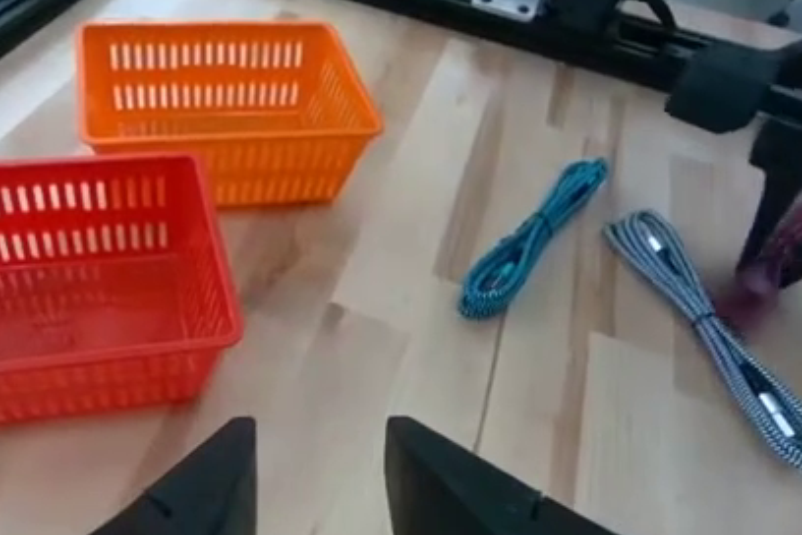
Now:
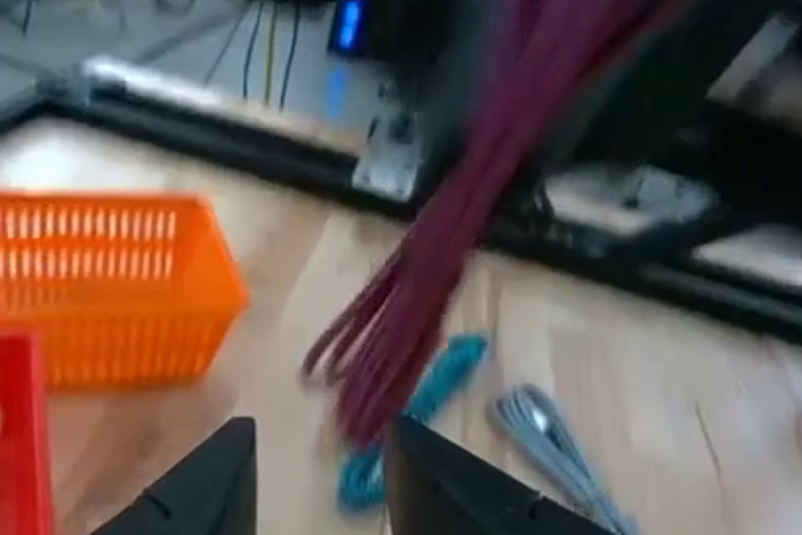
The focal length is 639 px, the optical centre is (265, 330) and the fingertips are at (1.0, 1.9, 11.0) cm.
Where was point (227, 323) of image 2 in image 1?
[358, 150]
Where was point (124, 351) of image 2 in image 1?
[266, 174]
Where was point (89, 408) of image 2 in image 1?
[235, 226]
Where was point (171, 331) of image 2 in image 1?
[308, 157]
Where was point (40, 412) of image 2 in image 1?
[213, 223]
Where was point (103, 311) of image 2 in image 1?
[243, 138]
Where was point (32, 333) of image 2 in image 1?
[192, 156]
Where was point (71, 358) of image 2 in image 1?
[221, 181]
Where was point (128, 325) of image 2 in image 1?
[270, 151]
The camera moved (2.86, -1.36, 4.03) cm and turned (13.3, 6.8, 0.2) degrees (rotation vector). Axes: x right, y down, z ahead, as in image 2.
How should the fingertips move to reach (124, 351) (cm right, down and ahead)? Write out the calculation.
Same point in image 1: (266, 174)
Lens distortion: small
Without the rotation = (266, 174) rotated by (-13.3, -6.8, -0.2) degrees = (190, 325)
Disparity in x = 190 - 124 = 66 px
Pixels from centre = 190 - 265 = -75 px
Depth = (focal length × move right - pixels from centre × move ahead) / disparity = (639 × 2.86 - (-75) × 4.03) / 66 = (1827.54 - (-302.25)) / 66 = 2129.79 / 66 = 32.3 cm
Right of the camera = (x - centre x) × depth / focal length = (124 - 265) × 32.3 / 639 = -7.1 cm
Down from the camera = (y - centre y) × depth / focal length = (351 - 330) × 32.3 / 639 = 1.1 cm
From the fingertips = (right, down, depth) - fingertips = (-7.1, 1.1, 32.3) - (1.0, 1.9, 11.0) = (-8.1, -0.8, 21.3) cm
Is that point where the fingertips would close? no
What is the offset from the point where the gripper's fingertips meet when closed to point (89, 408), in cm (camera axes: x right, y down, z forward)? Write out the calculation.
Same point in image 1: (235, 226)
Lens distortion: small
Without the rotation = (235, 226) rotated by (-13.3, -6.8, -0.2) degrees = (158, 375)
Disparity in x = 158 - 89 = 69 px
Pixels from centre = 158 - 265 = -107 px
Depth = (focal length × move right - pixels from centre × move ahead) / disparity = (639 × 2.86 - (-107) × 4.03) / 69 = (1827.54 - (-431.21)) / 69 = 2258.75 / 69 = 32.7 cm
Right of the camera = (x - centre x) × depth / focal length = (89 - 265) × 32.7 / 639 = -9.0 cm
Down from the camera = (y - centre y) × depth / focal length = (408 - 330) × 32.7 / 639 = 4.0 cm
From the fingertips = (right, down, depth) - fingertips = (-9.0, 4.0, 32.7) - (1.0, 1.9, 11.0) = (-10.0, 2.1, 21.7) cm
Is that point where the fingertips would close? no
